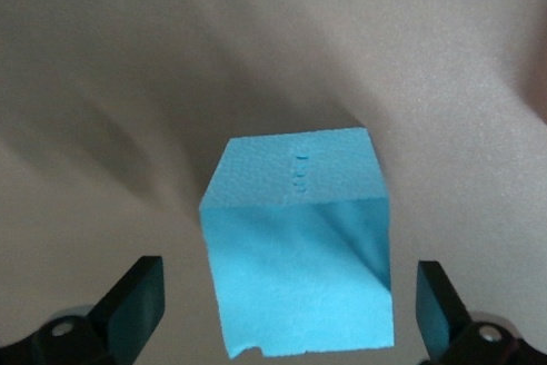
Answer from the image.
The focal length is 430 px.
Q1. Width across the light blue block, please.
A. 0.11 m
B. 0.05 m
C. 0.23 m
A1. B. 0.05 m

Q2. Next: overall length of the light blue block.
A. 0.16 m
B. 0.08 m
A2. B. 0.08 m

Q3. Find the distance between the light blue block and the camera.
A. 0.27 m
B. 0.06 m
C. 0.13 m
D. 0.58 m
A3. C. 0.13 m

